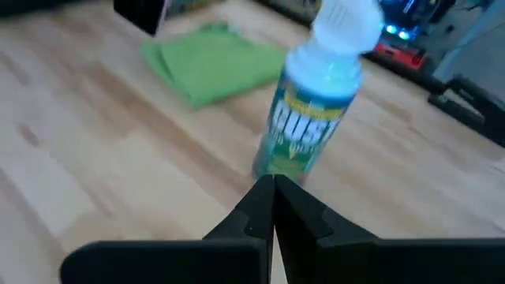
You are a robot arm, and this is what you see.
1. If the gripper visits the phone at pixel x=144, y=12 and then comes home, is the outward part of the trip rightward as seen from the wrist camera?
No
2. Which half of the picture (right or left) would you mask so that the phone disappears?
Left
